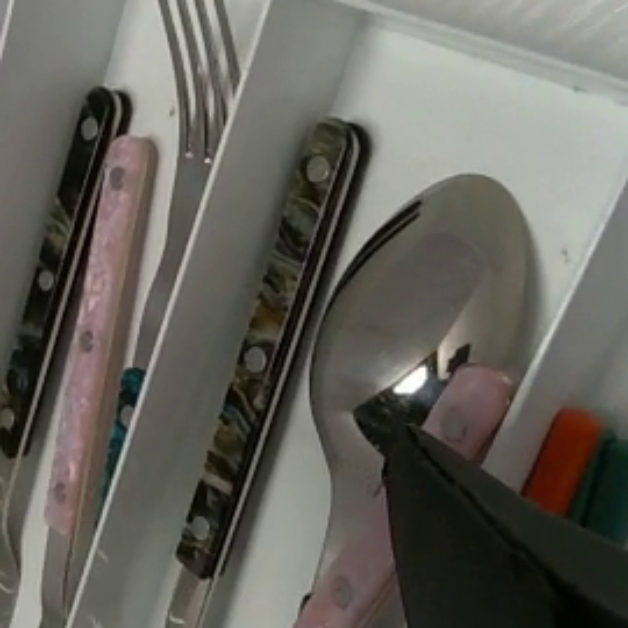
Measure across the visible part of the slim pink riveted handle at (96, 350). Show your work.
Physical size ≈ 11.6 cm
Edge pixels: (65, 535), (134, 138)
Size in the image = sqrt((134 - 65)^2 + (535 - 138)^2) = 403 px
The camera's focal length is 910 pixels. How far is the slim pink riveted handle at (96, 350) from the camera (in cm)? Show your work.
Distance from the camera = focal length * physical size / size in the image = 910 * 11.6 / 403 = 26.2 cm
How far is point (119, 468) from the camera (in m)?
0.22
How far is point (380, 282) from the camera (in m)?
0.20
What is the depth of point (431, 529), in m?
0.12
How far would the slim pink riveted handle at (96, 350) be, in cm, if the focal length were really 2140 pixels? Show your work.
Distance from the camera = focal length * physical size / size in the image = 2140 * 11.6 / 403 = 61.6 cm
